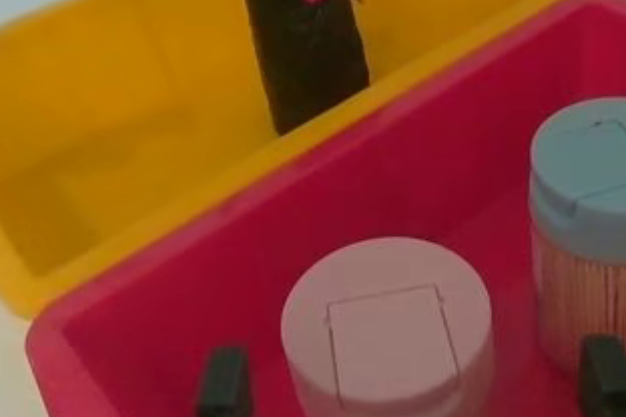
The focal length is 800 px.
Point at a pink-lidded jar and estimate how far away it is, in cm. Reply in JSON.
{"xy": [390, 365], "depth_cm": 17.4}
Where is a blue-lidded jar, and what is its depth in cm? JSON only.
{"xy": [620, 229], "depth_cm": 20.5}
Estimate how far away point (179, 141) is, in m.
0.38
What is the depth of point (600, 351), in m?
0.16
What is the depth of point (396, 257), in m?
0.20
